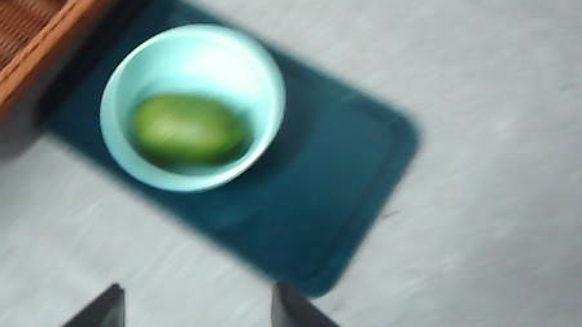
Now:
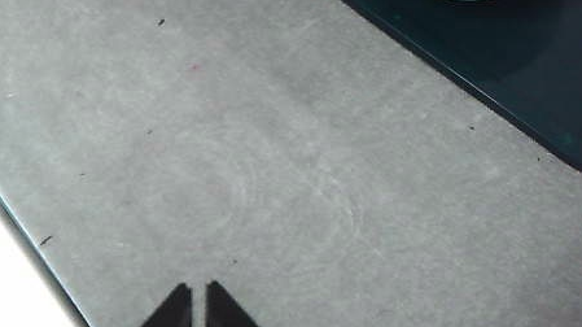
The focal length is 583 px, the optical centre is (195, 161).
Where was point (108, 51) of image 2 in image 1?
out of view
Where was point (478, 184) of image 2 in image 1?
[229, 322]
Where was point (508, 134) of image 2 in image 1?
[244, 279]
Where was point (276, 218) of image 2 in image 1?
out of view
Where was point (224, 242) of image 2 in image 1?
out of view
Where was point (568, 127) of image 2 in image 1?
[280, 270]
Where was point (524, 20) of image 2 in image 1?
[243, 189]
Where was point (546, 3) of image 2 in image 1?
[256, 174]
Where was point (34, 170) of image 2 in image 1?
out of view
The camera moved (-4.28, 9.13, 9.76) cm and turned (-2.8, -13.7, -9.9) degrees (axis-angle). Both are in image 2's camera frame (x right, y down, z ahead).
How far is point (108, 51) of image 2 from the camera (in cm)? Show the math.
Same point in image 1: out of view, so can't triangulate
Estimated depth ≈ 38.8 cm
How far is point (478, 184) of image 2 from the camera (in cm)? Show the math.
Same point in image 1: (229, 322)
Lens distortion: small
Without the rotation = (229, 322) rotated by (2.8, 13.7, 9.9) degrees = (344, 313)
Shift in x = 344 - 478 = -134 px
Pixels from centre = 344 - 195 = 149 px
Depth = (focal length × move right - pixels from centre × move ahead) / shift = (583 × (-4.28) - 149 × 9.76) / (-134) = (-2495.24 - 1454.24) / (-134) = -3949.48 / (-134) = 29.5 cm
